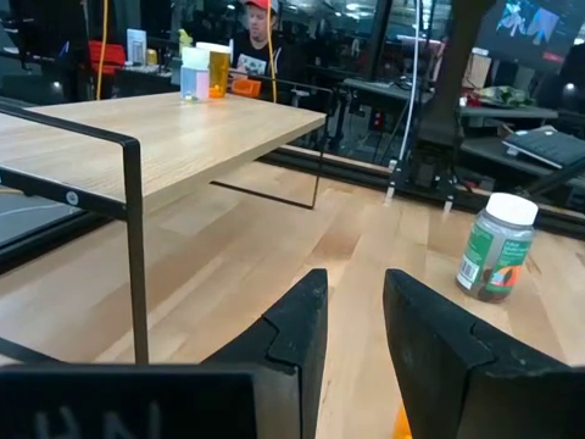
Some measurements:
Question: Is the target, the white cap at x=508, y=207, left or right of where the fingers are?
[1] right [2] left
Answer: [1] right

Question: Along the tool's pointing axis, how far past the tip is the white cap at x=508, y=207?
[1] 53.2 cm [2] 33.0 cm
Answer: [2] 33.0 cm

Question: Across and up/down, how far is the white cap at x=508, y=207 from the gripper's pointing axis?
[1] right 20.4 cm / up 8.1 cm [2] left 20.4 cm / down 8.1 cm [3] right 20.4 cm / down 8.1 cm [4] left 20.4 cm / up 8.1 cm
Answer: [3] right 20.4 cm / down 8.1 cm

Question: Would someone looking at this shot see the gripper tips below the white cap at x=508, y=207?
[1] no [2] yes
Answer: [2] yes

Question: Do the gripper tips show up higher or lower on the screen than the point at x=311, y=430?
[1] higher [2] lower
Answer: [1] higher

